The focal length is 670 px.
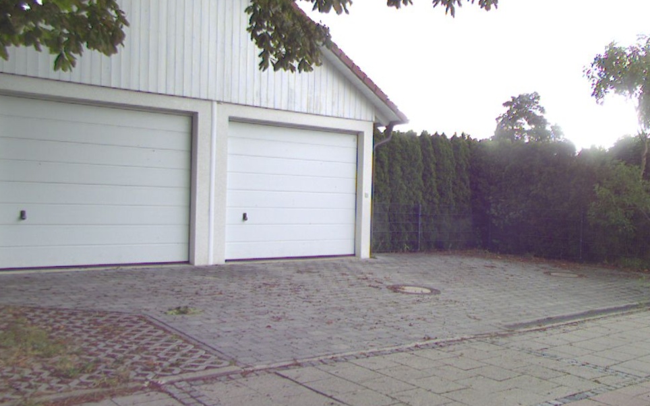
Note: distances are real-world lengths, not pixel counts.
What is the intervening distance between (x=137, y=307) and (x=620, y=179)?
985 centimetres

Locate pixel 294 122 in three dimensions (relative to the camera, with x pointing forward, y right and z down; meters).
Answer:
(11.65, -0.50, -1.34)

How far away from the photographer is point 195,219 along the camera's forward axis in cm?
1043

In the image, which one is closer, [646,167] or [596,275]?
[596,275]

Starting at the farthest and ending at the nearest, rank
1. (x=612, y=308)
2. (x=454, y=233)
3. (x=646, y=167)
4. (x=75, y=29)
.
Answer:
(x=454, y=233)
(x=646, y=167)
(x=612, y=308)
(x=75, y=29)

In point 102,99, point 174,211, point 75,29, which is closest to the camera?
point 75,29

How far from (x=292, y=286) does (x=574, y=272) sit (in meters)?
6.04

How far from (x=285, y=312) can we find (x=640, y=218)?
9.92m

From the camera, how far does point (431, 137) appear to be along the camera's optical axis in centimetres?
1583

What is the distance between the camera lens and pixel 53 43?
5505 millimetres

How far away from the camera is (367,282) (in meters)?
9.60

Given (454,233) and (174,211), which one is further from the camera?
(454,233)

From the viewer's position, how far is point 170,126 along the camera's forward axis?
33.8 ft

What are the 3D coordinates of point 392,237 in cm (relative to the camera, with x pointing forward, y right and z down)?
(1476, 152, 73)

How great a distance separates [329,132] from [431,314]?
5279 millimetres

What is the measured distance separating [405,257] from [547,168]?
460 cm

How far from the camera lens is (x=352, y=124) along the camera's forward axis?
12240mm

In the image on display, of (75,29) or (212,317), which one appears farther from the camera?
(212,317)

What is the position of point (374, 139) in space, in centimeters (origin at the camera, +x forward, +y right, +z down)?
(1449, 109, -132)

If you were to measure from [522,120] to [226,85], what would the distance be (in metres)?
45.2

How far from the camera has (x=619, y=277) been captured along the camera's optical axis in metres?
11.5

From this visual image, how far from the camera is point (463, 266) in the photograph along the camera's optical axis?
39.8ft

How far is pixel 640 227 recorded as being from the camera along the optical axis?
14.0 m
